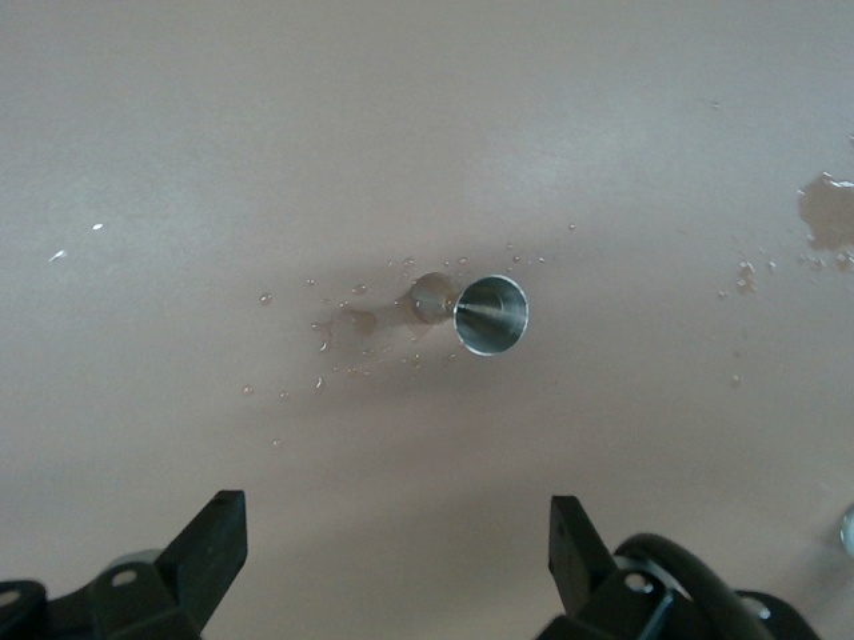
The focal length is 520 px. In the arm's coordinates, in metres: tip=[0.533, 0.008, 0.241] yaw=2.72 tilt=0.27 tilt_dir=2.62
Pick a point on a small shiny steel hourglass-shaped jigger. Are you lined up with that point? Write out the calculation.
Small shiny steel hourglass-shaped jigger: at (487, 312)
Where the gripper would land: (333, 372)
Error right in the image ≈ 0.085 m
Error up in the image ≈ 0.051 m
Image right, in the arm's axes = (cos(yaw), sin(yaw)) = (cos(2.72), sin(2.72)) = (-0.912, 0.409)
Image up, in the arm's axes = (-sin(yaw), cos(yaw)) = (-0.409, -0.912)
Move = error right × image right + error up × image up = 0.085 × (-0.912, 0.409) + 0.051 × (-0.409, -0.912) = (-0.098, -0.012) m
New position = tip + move = (0.533, 0.008) + (-0.098, -0.012) = (0.435, -0.004) m
Distance to move = √((-0.098)² + (-0.012)²) = 0.099 m
Lined up (within 0.02 m)? 0.099 ≥ 0.02, so no
